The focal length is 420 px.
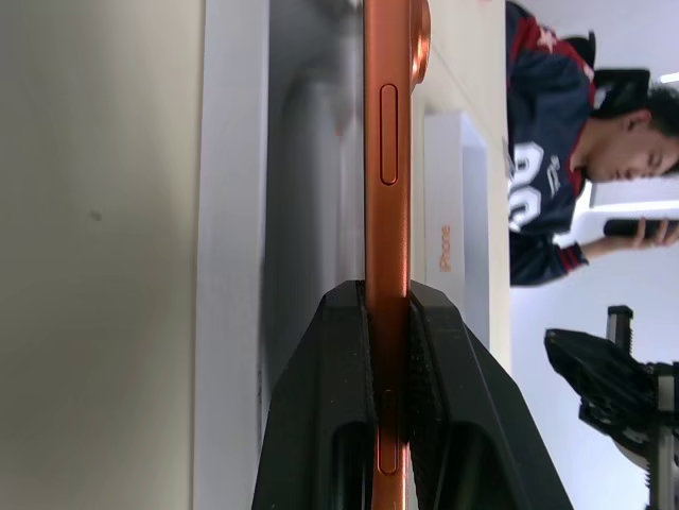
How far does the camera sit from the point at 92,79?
93mm

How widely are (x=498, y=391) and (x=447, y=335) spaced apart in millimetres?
12

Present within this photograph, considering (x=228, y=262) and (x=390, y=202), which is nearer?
(x=390, y=202)

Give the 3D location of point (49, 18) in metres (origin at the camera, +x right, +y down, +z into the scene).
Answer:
(-0.060, -0.050, 0.086)

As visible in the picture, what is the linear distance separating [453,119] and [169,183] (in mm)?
248

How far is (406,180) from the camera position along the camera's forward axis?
80mm

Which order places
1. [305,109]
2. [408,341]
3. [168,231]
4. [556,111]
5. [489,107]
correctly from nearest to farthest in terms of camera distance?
[408,341] → [168,231] → [305,109] → [489,107] → [556,111]

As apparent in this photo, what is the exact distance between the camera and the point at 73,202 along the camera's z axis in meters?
0.090

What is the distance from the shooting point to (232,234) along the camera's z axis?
0.122 metres

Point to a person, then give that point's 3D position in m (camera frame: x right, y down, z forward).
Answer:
(553, 160), at (0.470, -0.212, 0.916)

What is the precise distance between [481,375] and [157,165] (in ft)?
0.299

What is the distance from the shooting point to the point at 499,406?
0.061 meters

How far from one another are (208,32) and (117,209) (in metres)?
0.062

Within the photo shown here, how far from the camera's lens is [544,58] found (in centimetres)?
89.1

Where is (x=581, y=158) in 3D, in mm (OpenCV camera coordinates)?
(558, -227, 956)

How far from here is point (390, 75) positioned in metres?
0.078

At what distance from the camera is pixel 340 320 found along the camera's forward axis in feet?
0.244
